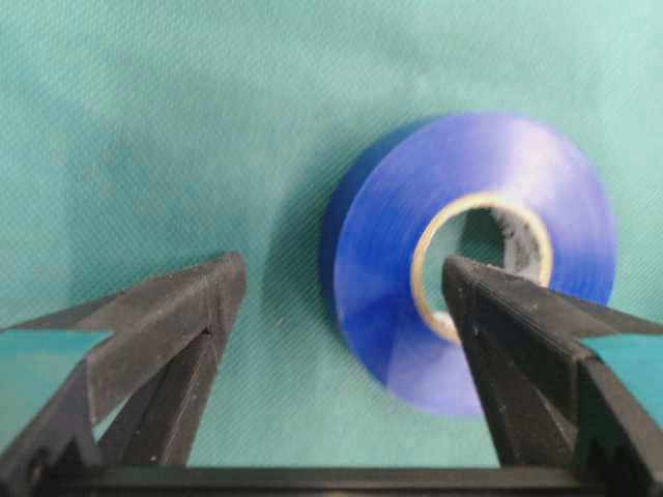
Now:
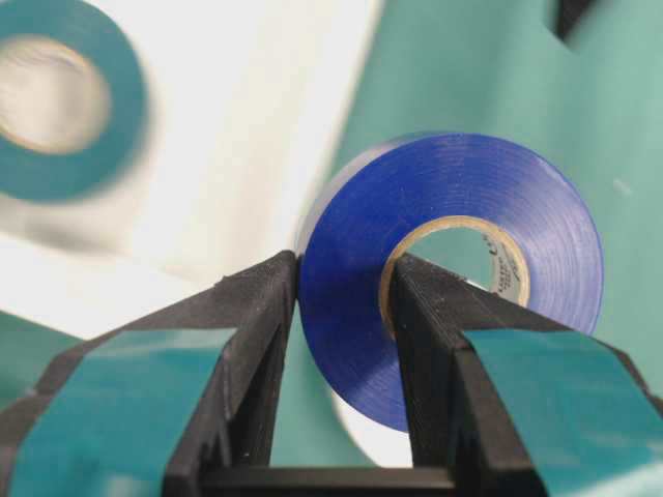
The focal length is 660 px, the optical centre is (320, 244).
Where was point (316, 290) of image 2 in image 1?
moved
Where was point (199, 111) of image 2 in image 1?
out of view
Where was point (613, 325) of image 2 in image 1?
out of view
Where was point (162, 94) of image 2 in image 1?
out of view
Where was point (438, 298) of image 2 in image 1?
on the gripper
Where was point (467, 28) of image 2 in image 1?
out of view
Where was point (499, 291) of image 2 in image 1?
moved
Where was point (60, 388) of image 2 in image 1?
on the gripper
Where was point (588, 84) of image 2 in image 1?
out of view
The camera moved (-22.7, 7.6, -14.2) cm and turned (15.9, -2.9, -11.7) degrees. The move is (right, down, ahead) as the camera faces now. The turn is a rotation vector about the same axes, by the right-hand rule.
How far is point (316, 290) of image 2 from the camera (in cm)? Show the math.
Match in image 1: it moved, so can't triangulate
Depth by eye: about 13.7 cm
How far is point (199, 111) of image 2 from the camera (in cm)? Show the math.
Match in image 1: out of view, so can't triangulate
Depth by eye: about 24.8 cm
